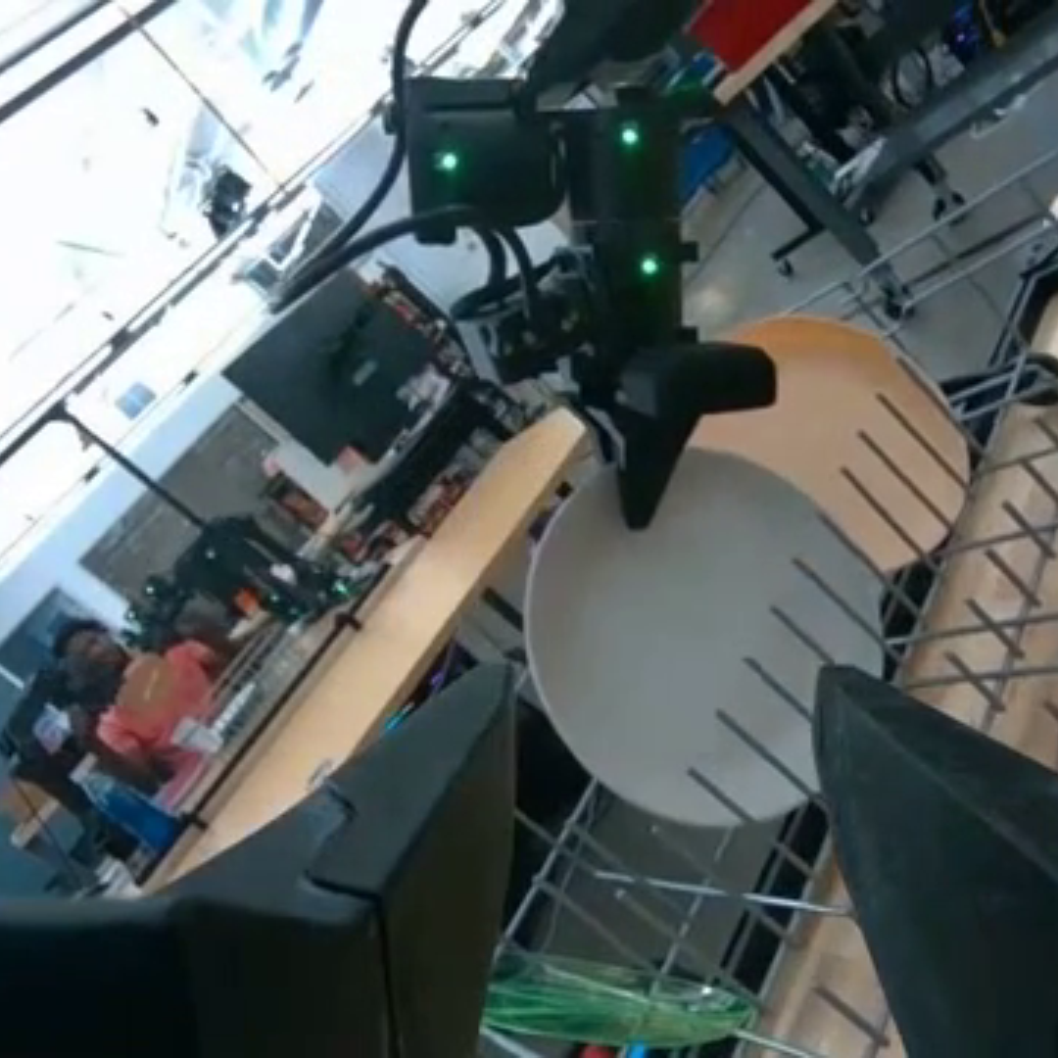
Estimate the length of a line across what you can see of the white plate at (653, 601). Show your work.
Physical size ≈ 18.4 cm
Opposite edges: (612, 789), (776, 477)
Apparent size = √((776 - 612)² + (789 - 477)²) = 352 px
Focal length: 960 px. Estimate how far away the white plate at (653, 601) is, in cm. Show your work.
Depth = focal length · physical size / apparent size = 960 · 18.4 / 352 = 50.2 cm
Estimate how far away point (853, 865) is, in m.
0.09
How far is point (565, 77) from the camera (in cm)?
42.6
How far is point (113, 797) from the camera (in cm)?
227.5
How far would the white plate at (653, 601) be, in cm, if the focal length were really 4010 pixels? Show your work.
Depth = focal length · physical size / apparent size = 4010 · 18.4 / 352 = 209.6 cm
